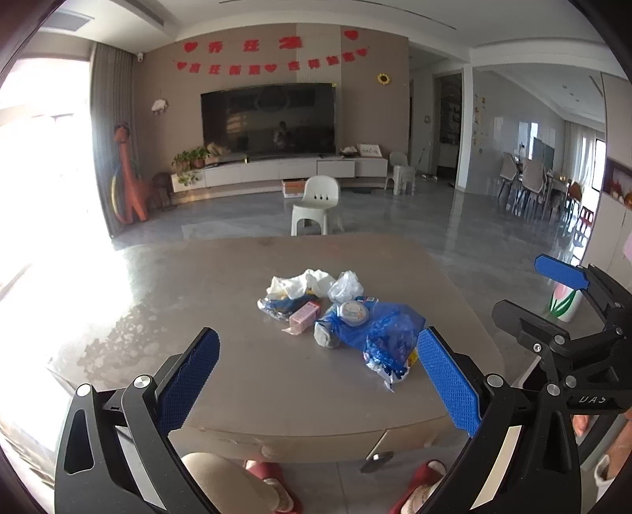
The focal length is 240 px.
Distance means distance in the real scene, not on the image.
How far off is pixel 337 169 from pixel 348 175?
161 mm

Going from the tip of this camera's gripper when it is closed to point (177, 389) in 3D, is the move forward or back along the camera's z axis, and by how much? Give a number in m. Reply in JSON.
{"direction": "back", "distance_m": 0.060}

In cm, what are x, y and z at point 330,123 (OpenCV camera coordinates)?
(16.4, -170.4, 259.2)

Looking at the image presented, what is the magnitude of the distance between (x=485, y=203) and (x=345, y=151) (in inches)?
89.70

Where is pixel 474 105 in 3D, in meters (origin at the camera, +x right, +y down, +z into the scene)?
(2.511, -2.521, 2.614)

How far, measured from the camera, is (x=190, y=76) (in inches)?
81.51

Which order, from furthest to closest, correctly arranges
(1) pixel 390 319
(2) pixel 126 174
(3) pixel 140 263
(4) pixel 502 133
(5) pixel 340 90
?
1. (4) pixel 502 133
2. (5) pixel 340 90
3. (2) pixel 126 174
4. (3) pixel 140 263
5. (1) pixel 390 319

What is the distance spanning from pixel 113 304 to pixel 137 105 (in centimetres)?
330.0

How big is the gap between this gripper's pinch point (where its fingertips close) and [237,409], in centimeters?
29.8

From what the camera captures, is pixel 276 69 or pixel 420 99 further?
pixel 420 99

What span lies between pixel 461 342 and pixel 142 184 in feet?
11.143

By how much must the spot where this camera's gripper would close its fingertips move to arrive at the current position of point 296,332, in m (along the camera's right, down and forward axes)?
(-0.041, 0.099, 0.335)

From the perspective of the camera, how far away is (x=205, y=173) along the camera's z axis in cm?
259.9

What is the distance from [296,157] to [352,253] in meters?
2.379

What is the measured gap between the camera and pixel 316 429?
29.7 centimetres

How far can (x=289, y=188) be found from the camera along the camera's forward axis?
8.994ft

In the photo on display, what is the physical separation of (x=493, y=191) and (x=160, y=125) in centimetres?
537.1

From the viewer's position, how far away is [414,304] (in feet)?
1.779

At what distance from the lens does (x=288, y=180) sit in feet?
9.219

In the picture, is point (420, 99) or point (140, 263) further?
point (420, 99)

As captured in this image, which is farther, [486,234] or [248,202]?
[248,202]

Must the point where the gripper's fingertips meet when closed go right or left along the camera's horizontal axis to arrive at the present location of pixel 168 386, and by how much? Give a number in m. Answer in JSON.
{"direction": "left", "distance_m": 0.053}

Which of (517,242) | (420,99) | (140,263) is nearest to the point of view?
(140,263)

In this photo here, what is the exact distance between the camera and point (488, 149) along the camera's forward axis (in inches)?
117.81

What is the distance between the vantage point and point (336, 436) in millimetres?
289

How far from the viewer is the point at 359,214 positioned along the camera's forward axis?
2.267 metres

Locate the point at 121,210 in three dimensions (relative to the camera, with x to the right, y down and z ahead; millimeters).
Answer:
(-2310, -640, 2135)
